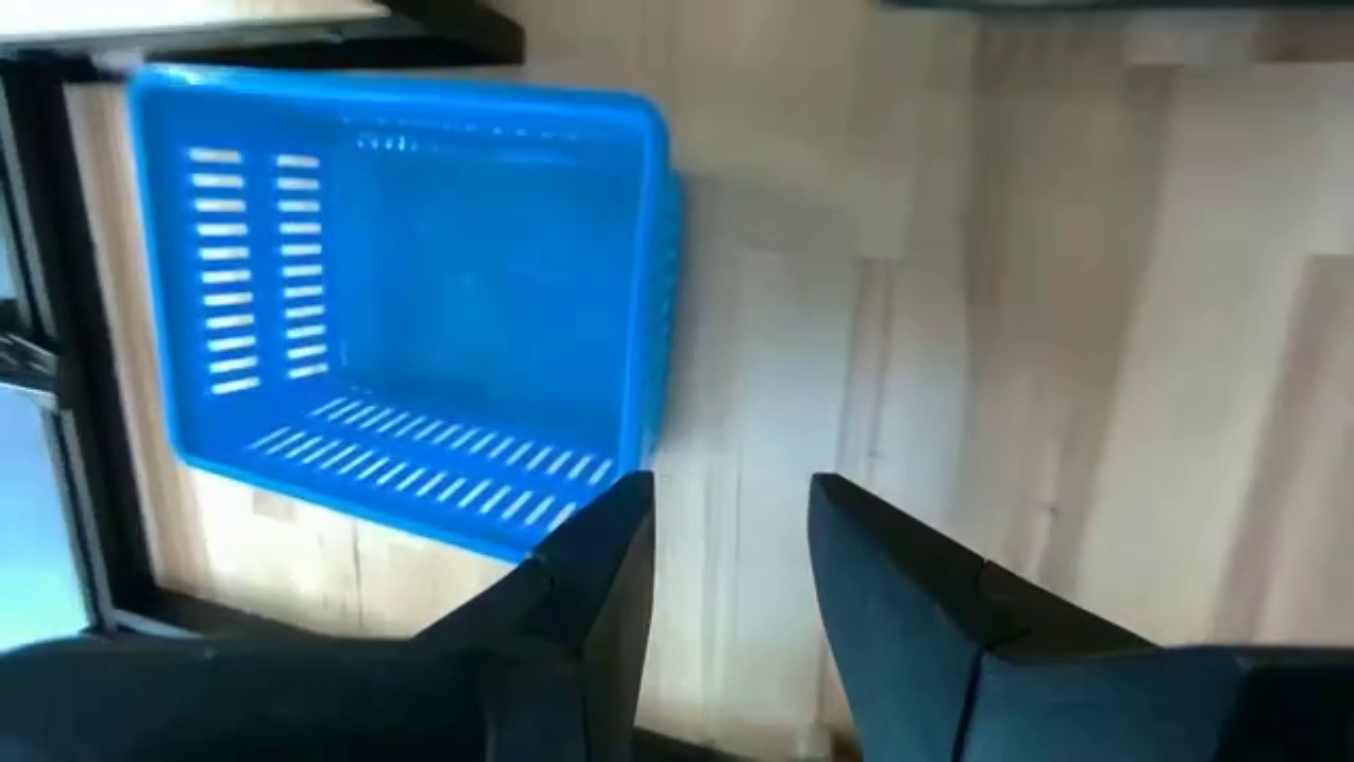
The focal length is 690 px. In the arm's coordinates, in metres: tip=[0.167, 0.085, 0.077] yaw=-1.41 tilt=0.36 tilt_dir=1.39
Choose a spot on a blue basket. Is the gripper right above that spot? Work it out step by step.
Blue basket: pixel (415, 231)
Spot straight below the gripper: (832, 380)
Error right in the picture ≈ -0.139 m
Error up in the picture ≈ 0.042 m
Picture right, in the arm's axes = (cos(yaw), sin(yaw)) = (cos(-1.41), sin(-1.41)) = (0.160, -0.987)
Picture up, in the arm's axes = (-sin(yaw), cos(yaw)) = (0.987, 0.160)
Move = error right · picture right + error up · picture up = -0.139 · (0.160, -0.987) + 0.042 · (0.987, 0.160) = (0.019, 0.144) m
Goal = tip + move = (0.167, 0.085) + (0.019, 0.144) = (0.186, 0.229) m
Distance to move = √(0.019² + 0.144²) = 0.145 m
Lined up (within 0.02 m)? 0.145 ≥ 0.02, so no
